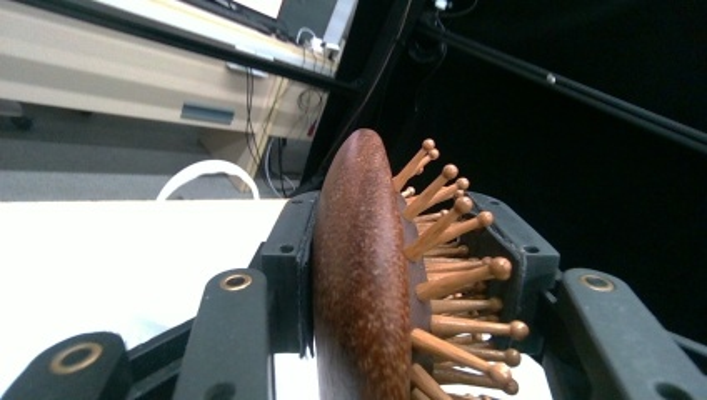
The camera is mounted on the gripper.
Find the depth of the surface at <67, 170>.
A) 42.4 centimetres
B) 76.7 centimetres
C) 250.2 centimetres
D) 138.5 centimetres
D
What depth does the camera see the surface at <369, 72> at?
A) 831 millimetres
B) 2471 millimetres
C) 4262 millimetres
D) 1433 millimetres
D
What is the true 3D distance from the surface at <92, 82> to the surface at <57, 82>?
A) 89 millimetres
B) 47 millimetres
A
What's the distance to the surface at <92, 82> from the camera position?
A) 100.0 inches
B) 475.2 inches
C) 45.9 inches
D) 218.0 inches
C
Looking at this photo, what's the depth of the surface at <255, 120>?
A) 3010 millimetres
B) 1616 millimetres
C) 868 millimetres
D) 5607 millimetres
B
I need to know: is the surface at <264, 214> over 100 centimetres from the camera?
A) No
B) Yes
A
